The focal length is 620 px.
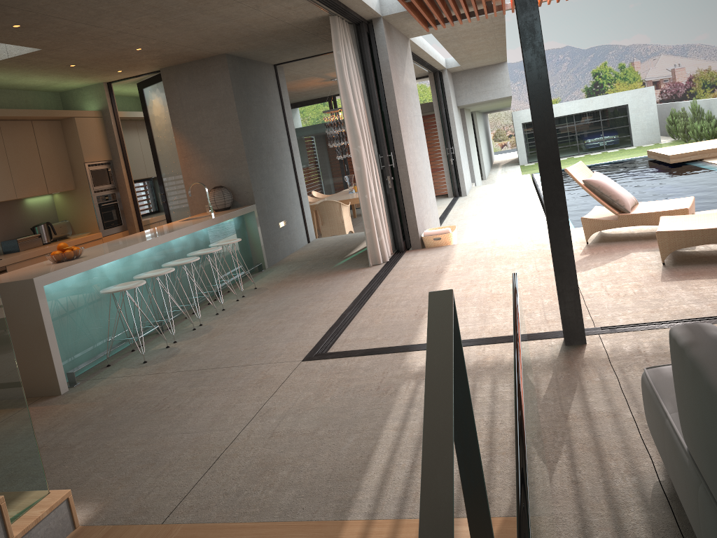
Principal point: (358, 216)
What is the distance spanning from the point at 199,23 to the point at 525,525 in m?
6.42

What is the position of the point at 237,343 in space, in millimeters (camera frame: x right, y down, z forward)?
(-1009, 1050, 5138)

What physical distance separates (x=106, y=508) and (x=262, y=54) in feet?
23.0

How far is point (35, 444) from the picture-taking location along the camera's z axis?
8.79ft

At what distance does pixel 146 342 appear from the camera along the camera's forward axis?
18.8 ft

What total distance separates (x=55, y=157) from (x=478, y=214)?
25.2 ft

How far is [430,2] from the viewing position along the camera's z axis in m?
6.64

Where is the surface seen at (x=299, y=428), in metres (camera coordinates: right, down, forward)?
(-0.32, 1.13, 3.31)

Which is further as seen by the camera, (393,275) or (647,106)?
(647,106)

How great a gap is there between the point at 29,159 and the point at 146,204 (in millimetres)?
3240

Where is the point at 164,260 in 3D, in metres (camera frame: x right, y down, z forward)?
(-2.03, 0.45, 6.48)

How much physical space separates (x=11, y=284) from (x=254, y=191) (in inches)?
164

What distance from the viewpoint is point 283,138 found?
32.5 ft

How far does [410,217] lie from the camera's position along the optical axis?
7.99m

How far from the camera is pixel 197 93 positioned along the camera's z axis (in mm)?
8427

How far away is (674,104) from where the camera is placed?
3090 cm

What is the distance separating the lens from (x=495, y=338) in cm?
413

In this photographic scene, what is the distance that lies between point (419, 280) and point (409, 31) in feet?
14.5

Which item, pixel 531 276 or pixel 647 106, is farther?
pixel 647 106

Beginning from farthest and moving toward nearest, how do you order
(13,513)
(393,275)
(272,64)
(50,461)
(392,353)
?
1. (272,64)
2. (393,275)
3. (392,353)
4. (50,461)
5. (13,513)

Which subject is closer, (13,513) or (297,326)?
(13,513)

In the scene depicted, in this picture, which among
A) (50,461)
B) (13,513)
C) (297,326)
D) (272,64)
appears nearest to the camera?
(13,513)

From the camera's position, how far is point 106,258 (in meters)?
5.33
